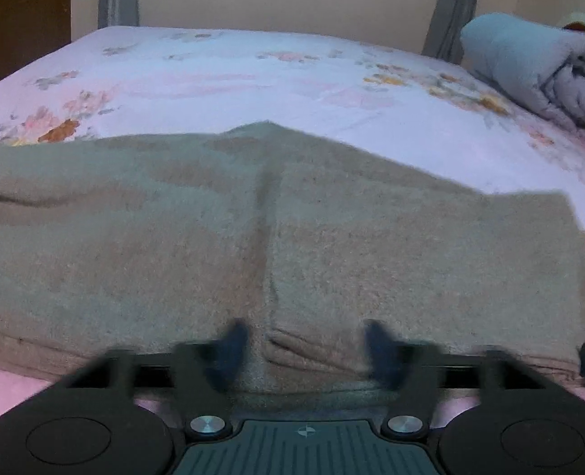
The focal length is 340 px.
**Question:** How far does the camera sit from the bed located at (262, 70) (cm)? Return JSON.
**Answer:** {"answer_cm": 55}

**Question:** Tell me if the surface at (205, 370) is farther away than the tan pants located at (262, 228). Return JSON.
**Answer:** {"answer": false}

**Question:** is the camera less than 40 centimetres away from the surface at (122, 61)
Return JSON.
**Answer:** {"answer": false}

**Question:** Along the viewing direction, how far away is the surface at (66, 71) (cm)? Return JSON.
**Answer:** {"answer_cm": 53}

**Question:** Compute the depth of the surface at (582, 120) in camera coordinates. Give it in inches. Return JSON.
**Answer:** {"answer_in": 28}

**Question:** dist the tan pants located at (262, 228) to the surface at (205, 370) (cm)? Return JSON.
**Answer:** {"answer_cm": 12}

